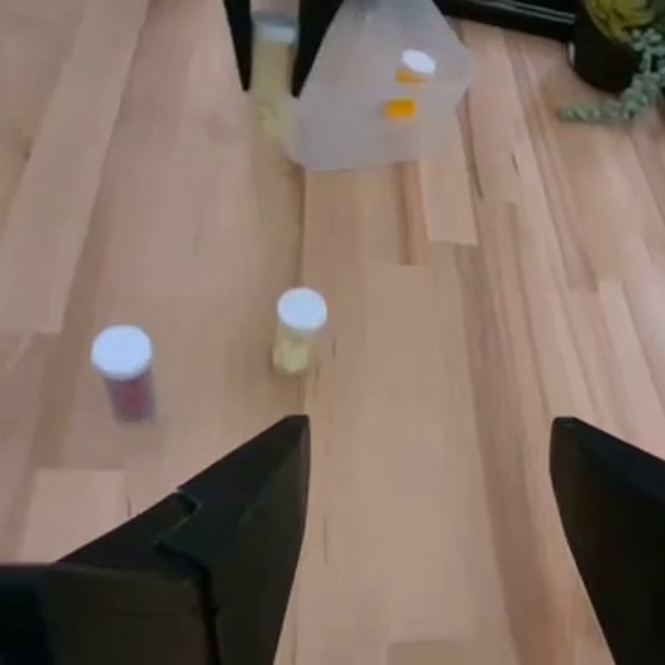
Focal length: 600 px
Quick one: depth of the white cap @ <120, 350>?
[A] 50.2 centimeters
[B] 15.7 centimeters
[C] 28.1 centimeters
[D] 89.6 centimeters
C
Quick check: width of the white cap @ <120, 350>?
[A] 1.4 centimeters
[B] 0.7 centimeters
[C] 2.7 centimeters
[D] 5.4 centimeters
C
